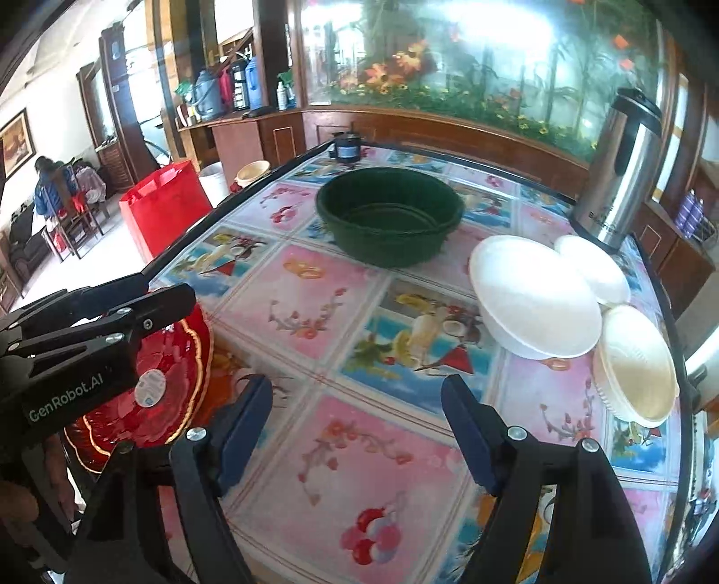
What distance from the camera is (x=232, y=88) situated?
3.983ft

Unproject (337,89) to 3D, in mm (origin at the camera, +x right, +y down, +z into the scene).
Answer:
(-89, -1021, 1029)

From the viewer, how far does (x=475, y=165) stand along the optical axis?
48.6 cm

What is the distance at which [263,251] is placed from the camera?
1.042 ft

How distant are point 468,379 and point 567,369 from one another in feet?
0.367

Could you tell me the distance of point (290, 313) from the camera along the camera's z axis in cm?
25.4

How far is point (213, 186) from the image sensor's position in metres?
1.538

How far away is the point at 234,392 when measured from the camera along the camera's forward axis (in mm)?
203

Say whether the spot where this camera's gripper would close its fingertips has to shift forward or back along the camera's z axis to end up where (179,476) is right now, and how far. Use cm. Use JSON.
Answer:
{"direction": "back", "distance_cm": 7.8}

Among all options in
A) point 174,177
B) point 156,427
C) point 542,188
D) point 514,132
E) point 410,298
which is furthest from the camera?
point 514,132

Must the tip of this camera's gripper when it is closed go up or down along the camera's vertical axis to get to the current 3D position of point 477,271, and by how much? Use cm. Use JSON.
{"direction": "up", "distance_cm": 6.5}

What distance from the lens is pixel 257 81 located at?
1.081m

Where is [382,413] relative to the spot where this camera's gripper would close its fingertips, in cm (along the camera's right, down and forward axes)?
(1.8, 4.5, 6.5)

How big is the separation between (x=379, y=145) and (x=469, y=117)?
681mm

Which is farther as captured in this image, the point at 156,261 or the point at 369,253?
the point at 156,261

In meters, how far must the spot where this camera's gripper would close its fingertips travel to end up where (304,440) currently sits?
0.087

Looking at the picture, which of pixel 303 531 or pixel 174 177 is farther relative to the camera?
pixel 174 177

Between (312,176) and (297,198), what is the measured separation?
8.6cm

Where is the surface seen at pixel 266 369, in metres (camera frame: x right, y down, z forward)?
(-0.074, 0.054, 0.217)

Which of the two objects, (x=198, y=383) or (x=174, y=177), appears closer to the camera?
(x=198, y=383)

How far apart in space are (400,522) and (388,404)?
0.091 meters

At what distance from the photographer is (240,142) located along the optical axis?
1.253 m

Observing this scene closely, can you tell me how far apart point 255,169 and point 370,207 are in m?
0.847

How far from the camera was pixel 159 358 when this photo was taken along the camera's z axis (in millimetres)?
217

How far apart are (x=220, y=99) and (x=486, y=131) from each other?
154.7cm

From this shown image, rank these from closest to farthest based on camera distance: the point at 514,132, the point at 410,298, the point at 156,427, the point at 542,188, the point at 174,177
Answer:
the point at 156,427 → the point at 410,298 → the point at 542,188 → the point at 174,177 → the point at 514,132

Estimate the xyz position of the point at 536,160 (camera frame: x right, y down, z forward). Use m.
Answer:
(0.736, -0.587, 0.841)
